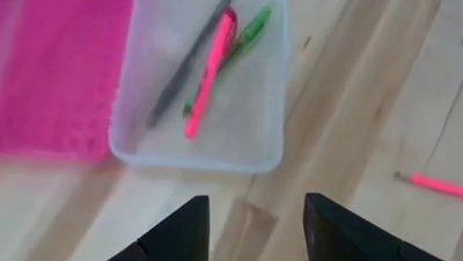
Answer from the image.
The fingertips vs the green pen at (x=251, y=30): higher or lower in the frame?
lower
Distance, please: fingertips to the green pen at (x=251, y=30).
about 26.1 centimetres
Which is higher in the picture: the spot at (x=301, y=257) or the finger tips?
the finger tips
